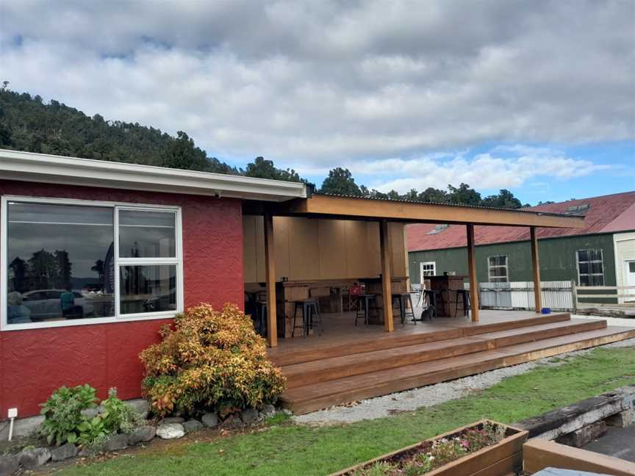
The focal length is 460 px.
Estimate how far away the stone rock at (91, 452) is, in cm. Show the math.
Edge pixels: (79, 452), (101, 451)
True span ≈ 19.4 cm
Span in pixels = √((101 - 79)² + (452 - 451)²) = 22 px
Depth = focal length · true span / span in pixels = 460 · 19.4 / 22 = 405.6 cm
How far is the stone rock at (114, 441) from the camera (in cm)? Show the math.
Edge pixels: (102, 447), (128, 440)
True span ≈ 24.1 cm
Span in pixels = √((128 - 102)² + (447 - 440)²) = 27 px
Depth = focal length · true span / span in pixels = 460 · 24.1 / 27 = 410.6 cm
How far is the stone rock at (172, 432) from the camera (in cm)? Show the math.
Edge pixels: (155, 433), (185, 430)
True span ≈ 29.3 cm
Span in pixels = √((185 - 155)² + (433 - 430)²) = 30 px
Depth = focal length · true span / span in pixels = 460 · 29.3 / 30 = 449.3 cm
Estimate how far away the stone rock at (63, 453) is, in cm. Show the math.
Edge pixels: (51, 456), (78, 448)
True span ≈ 24.7 cm
Span in pixels = √((78 - 51)² + (456 - 448)²) = 28 px
Depth = focal length · true span / span in pixels = 460 · 24.7 / 28 = 405.8 cm
